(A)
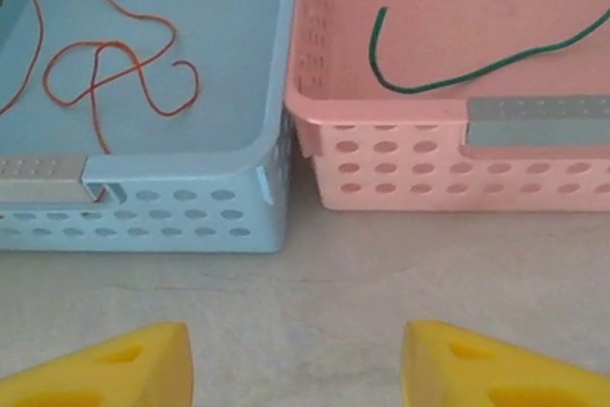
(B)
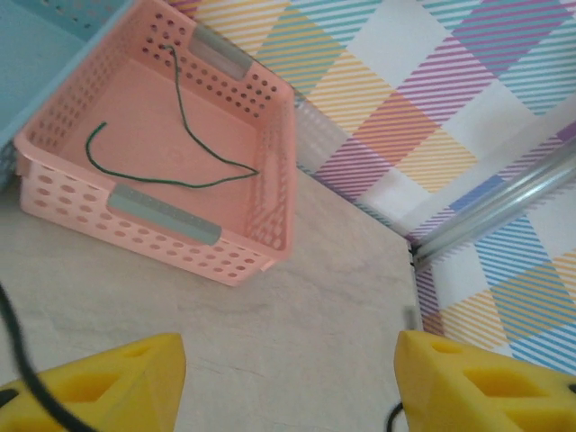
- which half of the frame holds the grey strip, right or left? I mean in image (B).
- left
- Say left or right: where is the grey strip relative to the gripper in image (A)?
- right
